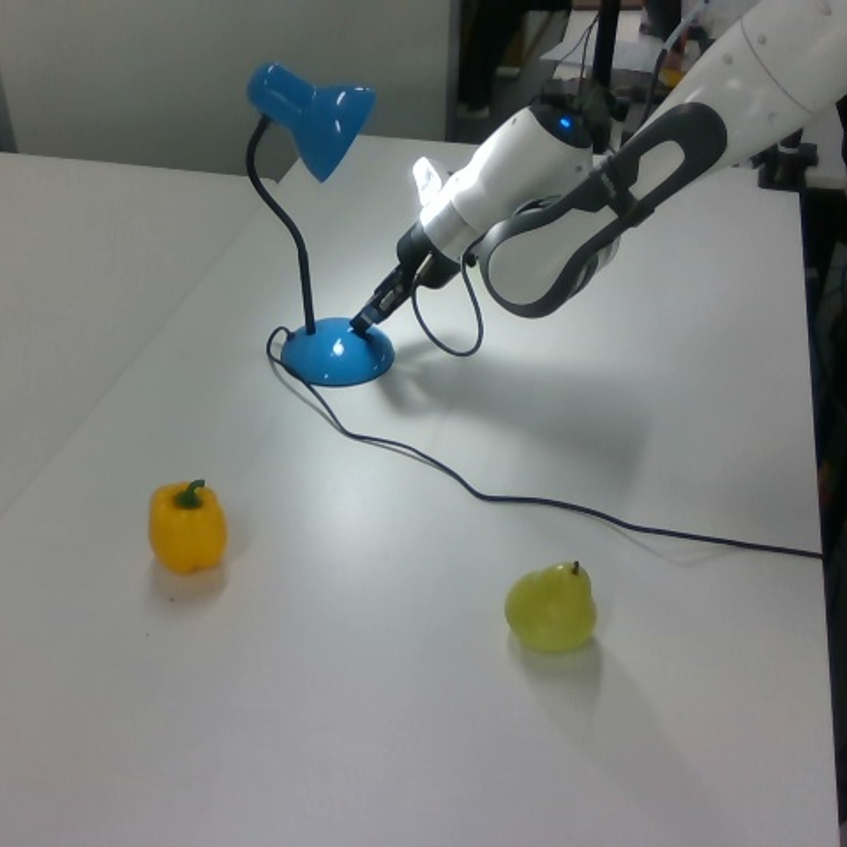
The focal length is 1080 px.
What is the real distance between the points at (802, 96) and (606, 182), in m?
0.170
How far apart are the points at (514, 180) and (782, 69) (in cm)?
26.7
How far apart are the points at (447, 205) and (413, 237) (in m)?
0.064
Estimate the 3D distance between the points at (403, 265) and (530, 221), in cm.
21.2
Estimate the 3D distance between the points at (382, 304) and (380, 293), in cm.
5.1
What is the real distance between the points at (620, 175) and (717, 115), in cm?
9.2
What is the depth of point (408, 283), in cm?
119.7
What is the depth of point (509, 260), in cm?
101.6
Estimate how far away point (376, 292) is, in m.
1.247
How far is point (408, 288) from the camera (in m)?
1.202
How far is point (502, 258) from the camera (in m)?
1.021
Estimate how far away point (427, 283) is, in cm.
119.3
